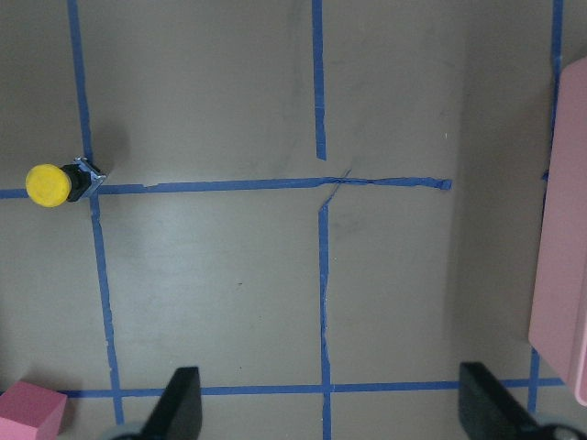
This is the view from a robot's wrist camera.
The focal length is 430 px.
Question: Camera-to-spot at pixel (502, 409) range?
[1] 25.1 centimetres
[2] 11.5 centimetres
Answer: 2

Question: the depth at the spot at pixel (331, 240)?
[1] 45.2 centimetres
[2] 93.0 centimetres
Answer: 1

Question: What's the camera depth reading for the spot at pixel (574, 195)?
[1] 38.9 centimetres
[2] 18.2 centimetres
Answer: 1

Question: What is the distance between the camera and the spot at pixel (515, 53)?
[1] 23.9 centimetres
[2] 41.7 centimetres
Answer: 2

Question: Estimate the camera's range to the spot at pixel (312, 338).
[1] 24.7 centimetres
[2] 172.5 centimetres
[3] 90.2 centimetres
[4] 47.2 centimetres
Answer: 4

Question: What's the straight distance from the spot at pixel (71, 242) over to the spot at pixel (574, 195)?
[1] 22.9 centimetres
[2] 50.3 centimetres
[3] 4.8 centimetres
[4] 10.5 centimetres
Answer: 2

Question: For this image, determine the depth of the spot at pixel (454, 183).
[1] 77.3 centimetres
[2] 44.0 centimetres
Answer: 2

